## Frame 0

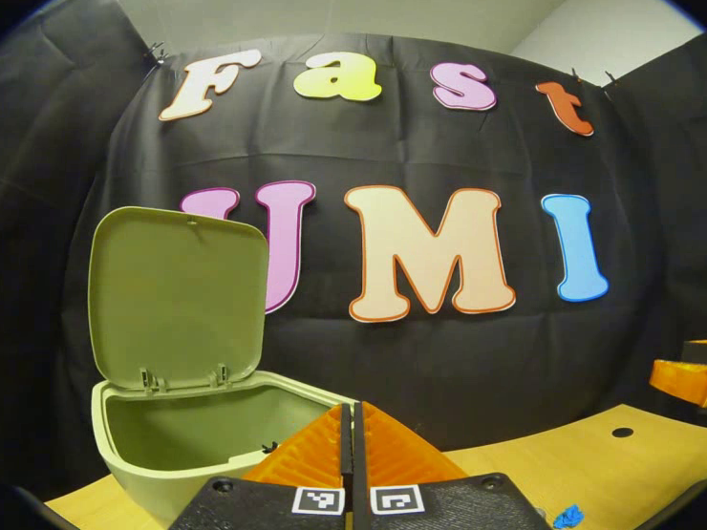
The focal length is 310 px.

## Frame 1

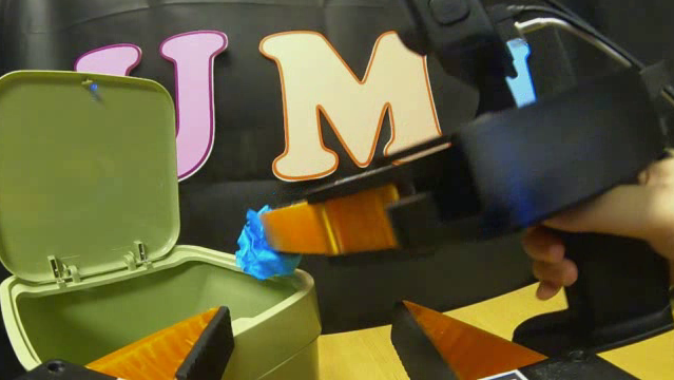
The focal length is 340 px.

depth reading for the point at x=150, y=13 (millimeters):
455
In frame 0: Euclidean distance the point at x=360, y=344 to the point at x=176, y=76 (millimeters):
982
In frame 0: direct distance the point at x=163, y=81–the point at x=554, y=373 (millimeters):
1352
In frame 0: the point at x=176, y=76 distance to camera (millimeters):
621
